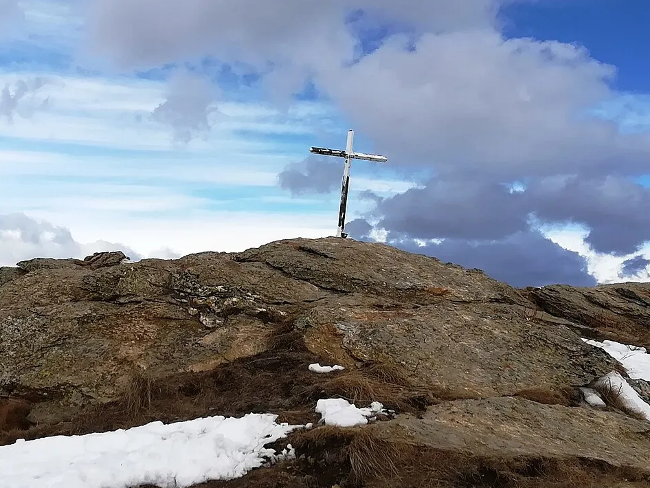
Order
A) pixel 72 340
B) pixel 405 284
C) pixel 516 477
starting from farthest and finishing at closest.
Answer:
pixel 405 284 → pixel 72 340 → pixel 516 477

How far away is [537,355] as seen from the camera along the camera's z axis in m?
16.2

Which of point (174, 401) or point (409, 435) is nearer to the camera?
point (409, 435)

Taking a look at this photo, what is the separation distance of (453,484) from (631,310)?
42.2 feet

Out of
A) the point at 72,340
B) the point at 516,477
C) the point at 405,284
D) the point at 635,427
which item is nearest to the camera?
the point at 516,477

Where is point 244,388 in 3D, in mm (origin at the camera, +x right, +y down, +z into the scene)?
(-1645, 2950, 15366)

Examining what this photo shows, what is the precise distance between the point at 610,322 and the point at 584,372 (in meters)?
6.12

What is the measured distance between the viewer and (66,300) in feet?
60.5

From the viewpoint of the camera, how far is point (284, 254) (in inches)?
837

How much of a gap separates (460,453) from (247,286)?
8.92 metres

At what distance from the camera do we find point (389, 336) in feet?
53.9

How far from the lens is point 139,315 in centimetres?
1771

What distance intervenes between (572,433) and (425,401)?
266cm

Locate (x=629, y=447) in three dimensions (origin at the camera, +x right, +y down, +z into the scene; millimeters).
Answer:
(4916, 3301, 12503)

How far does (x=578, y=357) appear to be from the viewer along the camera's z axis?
52.8 feet

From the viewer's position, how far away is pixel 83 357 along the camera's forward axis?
53.7ft

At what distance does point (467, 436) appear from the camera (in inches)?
485

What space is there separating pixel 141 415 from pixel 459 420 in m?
6.07

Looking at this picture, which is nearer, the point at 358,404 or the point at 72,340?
the point at 358,404

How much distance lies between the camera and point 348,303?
18470mm

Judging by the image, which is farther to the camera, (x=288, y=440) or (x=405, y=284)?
(x=405, y=284)

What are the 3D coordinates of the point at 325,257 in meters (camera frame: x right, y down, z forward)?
(-0.01, 0.40, 21.36)

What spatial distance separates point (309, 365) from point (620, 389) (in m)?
6.24
